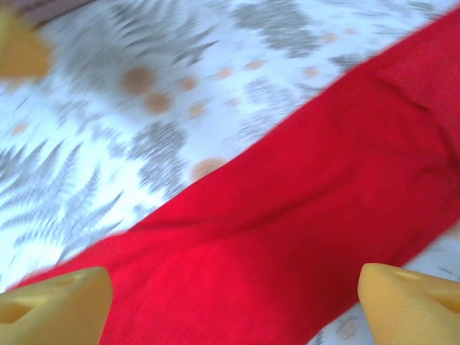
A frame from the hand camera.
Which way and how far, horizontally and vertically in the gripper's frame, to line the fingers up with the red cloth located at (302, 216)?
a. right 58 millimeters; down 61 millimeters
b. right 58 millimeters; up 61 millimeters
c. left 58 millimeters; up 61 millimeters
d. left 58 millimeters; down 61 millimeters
a
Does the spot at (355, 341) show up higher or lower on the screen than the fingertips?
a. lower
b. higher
a
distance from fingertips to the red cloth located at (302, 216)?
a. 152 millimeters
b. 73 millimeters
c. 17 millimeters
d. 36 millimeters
a
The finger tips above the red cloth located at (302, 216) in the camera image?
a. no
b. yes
a
